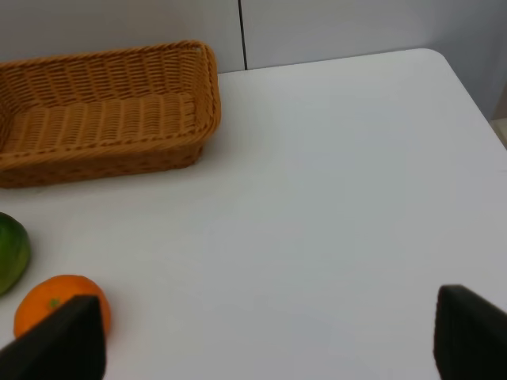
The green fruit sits 38.1 centimeters from the gripper's fingertips.
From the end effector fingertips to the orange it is 30.5 centimeters.
